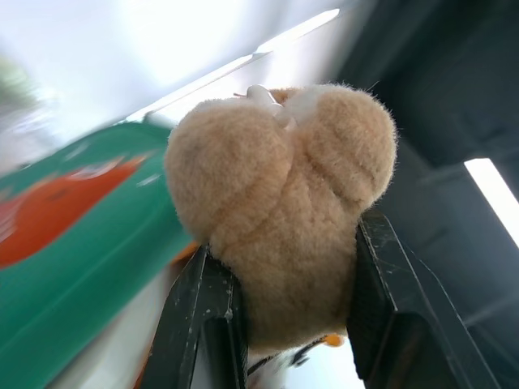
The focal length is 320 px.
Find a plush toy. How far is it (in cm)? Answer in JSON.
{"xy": [280, 218], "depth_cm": 6.8}
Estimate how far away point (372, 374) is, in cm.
6.4
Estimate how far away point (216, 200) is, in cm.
6.9
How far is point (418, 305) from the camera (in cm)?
5.8
